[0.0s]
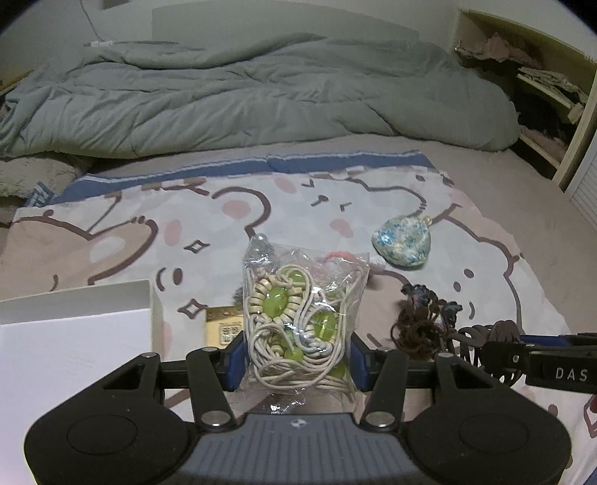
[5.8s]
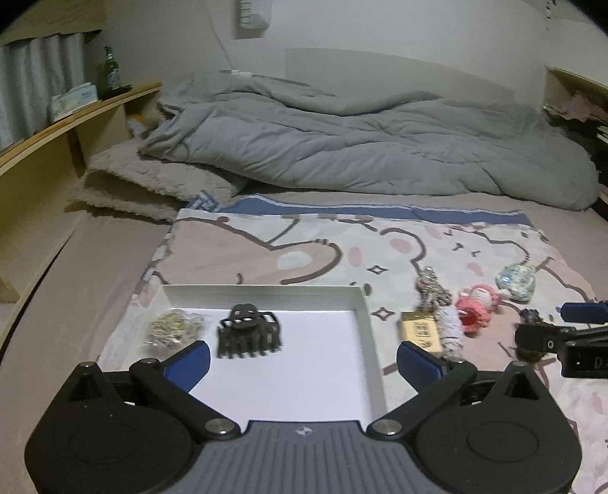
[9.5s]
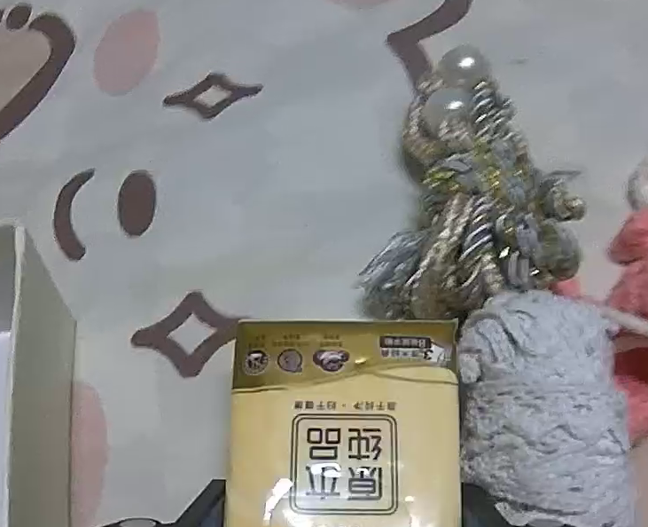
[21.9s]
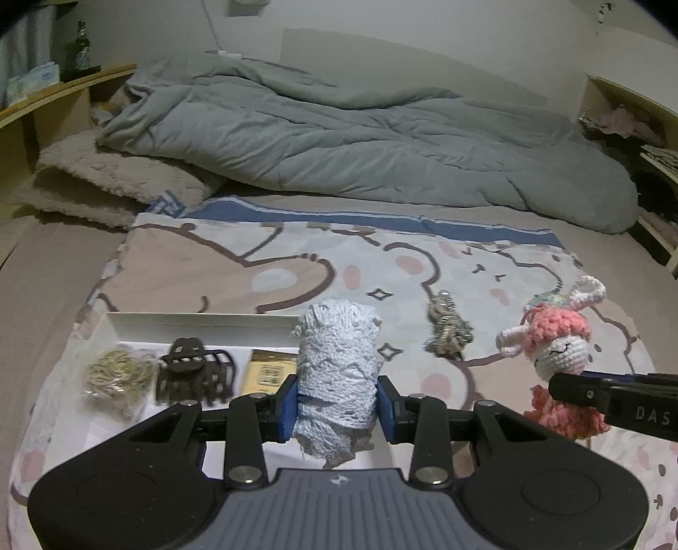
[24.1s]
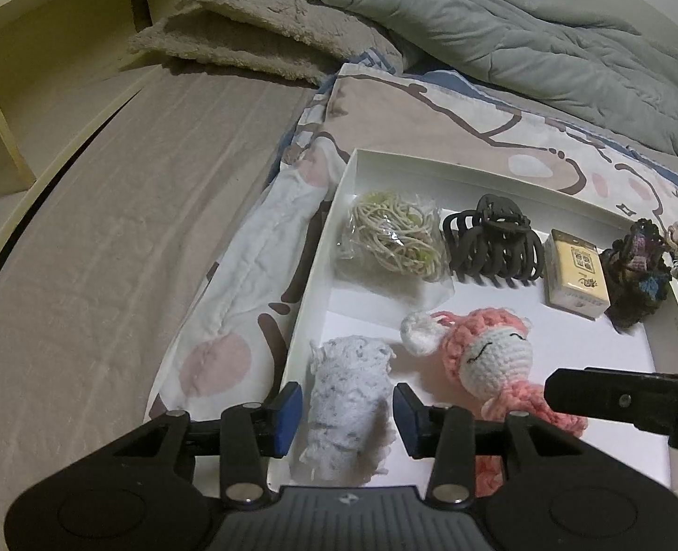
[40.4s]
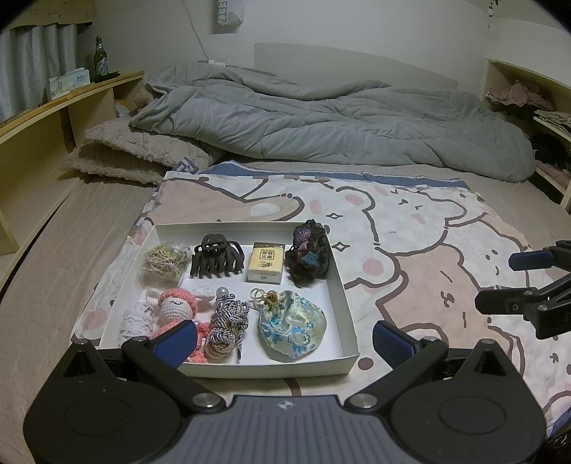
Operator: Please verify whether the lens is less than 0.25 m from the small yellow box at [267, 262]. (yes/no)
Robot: no
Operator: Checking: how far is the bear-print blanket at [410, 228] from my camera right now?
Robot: 0.558 m
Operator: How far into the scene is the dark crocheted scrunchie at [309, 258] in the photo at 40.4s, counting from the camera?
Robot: 0.406 m
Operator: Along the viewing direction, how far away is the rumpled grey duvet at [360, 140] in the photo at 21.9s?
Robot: 0.700 m
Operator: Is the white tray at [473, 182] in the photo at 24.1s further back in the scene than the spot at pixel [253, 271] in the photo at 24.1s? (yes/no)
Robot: yes
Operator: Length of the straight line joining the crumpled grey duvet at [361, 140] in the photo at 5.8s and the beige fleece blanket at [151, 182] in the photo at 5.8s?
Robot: 0.603 m
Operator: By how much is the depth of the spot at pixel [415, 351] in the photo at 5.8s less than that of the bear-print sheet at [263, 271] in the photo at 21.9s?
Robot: 0.344 m
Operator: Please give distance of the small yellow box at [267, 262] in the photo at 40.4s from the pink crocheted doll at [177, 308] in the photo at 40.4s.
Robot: 0.162 m
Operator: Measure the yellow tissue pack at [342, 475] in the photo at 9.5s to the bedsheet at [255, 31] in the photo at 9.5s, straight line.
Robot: 0.197 m
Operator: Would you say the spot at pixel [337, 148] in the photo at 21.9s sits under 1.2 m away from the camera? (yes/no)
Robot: yes
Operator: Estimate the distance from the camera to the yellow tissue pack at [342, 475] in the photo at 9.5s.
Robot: 0.133 m
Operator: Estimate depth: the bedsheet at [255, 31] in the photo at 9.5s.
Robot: 0.265 m
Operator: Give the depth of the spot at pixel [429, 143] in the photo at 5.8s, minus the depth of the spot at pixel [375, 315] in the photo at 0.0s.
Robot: 0.453 m
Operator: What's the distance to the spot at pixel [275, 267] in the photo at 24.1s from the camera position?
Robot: 0.242 m
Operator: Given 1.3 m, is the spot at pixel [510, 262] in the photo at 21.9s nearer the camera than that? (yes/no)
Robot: yes
